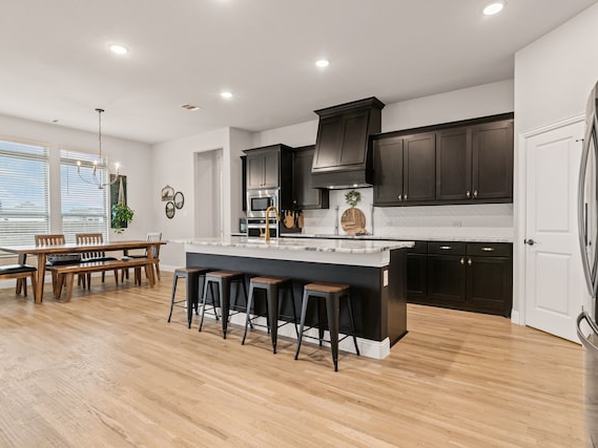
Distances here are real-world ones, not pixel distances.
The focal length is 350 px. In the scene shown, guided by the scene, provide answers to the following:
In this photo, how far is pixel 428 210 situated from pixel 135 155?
6582 mm

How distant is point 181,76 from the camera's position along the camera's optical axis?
4463 mm

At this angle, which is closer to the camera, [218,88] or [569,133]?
[569,133]

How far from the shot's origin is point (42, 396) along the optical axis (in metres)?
2.34

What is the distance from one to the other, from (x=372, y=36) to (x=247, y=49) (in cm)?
133

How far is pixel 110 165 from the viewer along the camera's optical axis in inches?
301

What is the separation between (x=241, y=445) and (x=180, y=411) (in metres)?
0.53

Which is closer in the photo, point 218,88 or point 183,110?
point 218,88

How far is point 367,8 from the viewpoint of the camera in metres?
3.03

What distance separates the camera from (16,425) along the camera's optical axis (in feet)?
6.59

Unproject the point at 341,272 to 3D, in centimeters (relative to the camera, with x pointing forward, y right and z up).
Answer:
(308, 38, -43)

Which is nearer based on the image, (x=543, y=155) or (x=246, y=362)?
(x=246, y=362)

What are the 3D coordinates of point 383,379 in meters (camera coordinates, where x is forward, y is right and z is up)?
(2.52, 0.61, -1.13)

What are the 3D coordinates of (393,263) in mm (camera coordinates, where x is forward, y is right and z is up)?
(3117, 855, -360)

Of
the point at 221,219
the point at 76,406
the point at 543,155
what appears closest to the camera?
the point at 76,406

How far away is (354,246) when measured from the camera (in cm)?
295

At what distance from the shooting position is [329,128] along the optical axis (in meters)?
5.64

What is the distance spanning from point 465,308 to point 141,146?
7569 mm

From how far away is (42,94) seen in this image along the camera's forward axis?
5.10 meters

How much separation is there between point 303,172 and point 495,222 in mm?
3230

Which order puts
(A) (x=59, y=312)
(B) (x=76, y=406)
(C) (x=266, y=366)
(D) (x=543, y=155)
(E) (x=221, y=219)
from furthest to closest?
(E) (x=221, y=219)
(A) (x=59, y=312)
(D) (x=543, y=155)
(C) (x=266, y=366)
(B) (x=76, y=406)

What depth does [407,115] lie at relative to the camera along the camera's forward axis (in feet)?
17.5

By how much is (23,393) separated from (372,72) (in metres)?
4.55
